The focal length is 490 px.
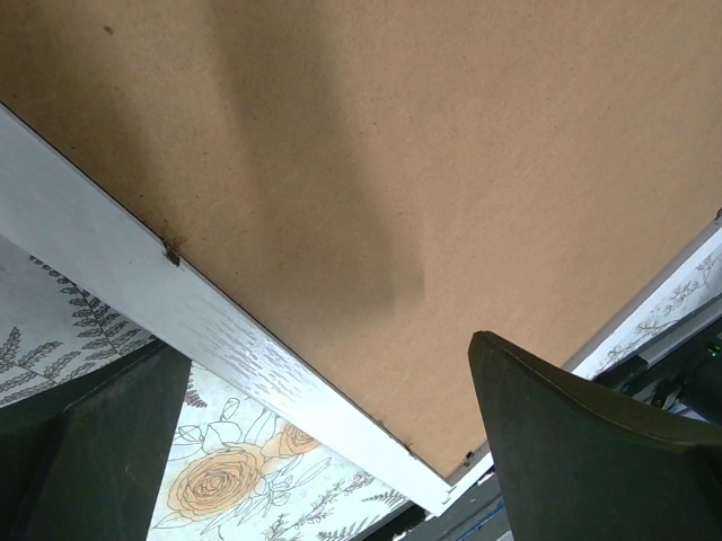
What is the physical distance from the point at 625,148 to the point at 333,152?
138mm

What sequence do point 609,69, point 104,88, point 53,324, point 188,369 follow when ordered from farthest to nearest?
1. point 609,69
2. point 188,369
3. point 53,324
4. point 104,88

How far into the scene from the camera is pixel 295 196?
0.136m

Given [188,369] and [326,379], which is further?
[326,379]

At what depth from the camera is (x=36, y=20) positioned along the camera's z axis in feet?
0.279

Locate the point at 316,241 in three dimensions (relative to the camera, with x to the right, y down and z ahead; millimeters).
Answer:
(-14, -9, 148)

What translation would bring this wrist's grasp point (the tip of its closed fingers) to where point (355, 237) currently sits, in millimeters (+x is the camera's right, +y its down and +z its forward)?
(7, -31, 5)

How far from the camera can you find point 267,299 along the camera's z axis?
14.9 centimetres

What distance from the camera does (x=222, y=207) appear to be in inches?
4.96

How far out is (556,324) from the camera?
25.6 cm

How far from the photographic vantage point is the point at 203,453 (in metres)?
0.179

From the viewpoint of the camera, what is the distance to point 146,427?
0.365 feet

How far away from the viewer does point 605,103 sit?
0.182m

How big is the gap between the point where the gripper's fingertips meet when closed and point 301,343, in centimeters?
2.0

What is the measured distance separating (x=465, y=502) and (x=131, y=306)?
301 mm

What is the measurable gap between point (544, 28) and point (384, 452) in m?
0.181

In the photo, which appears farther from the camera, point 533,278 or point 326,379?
point 533,278

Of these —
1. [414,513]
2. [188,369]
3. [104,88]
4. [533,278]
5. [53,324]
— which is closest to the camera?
[104,88]

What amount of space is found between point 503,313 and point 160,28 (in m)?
0.177

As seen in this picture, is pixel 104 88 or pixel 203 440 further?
pixel 203 440

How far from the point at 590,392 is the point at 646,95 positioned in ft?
0.491

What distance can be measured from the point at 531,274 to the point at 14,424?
19.5 centimetres

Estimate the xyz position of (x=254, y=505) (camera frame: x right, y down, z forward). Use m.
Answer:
(-0.048, 0.105, 0.213)

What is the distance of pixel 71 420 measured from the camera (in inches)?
3.12

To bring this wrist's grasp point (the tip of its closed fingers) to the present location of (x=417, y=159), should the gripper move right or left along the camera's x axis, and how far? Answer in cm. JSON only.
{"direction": "right", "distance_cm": 2.7}

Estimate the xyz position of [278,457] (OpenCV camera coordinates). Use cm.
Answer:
(-3.5, 7.9, 20.3)

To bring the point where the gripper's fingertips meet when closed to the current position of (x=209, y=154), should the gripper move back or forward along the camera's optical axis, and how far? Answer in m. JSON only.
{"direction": "back", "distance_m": 0.032}
